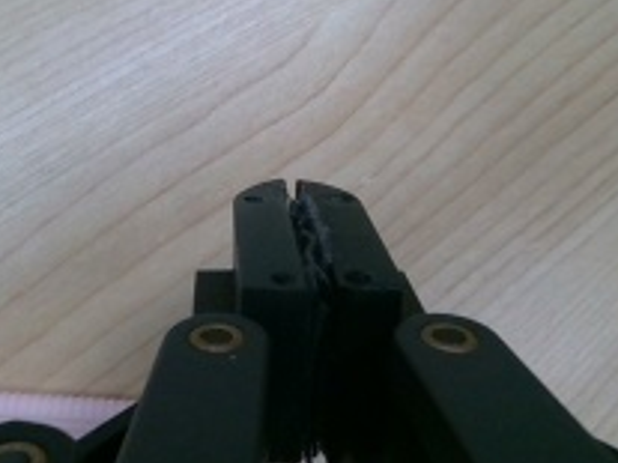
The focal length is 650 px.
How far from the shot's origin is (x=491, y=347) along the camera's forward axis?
7.5cm

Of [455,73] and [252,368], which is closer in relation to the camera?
[252,368]

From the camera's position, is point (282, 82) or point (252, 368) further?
point (282, 82)

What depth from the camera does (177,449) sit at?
2.23 inches

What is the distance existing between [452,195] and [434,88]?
2.5cm

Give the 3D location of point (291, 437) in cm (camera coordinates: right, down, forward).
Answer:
(-0.3, 2.6, 8.4)

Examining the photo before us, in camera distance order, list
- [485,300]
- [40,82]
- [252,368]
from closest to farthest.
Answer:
[252,368] → [40,82] → [485,300]

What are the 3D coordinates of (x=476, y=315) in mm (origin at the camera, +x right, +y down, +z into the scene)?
(38, 19, 156)

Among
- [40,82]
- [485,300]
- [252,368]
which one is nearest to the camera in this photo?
[252,368]

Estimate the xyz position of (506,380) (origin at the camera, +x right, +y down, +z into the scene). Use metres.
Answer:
(0.020, 0.015, 0.070)

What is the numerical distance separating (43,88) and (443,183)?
9.1 centimetres

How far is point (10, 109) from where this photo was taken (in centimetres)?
12.4

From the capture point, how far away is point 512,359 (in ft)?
0.24

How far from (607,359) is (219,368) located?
12.8 cm

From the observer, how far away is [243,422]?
6.1cm

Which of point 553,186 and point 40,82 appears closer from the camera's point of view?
point 40,82

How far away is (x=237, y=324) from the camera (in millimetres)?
76

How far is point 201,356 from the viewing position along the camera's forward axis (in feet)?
0.23

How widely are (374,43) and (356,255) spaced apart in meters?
0.08

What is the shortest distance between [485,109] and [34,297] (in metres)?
0.11

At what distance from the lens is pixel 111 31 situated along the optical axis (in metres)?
0.13

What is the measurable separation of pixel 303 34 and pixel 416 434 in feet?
0.32

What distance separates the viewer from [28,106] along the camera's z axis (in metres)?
0.12
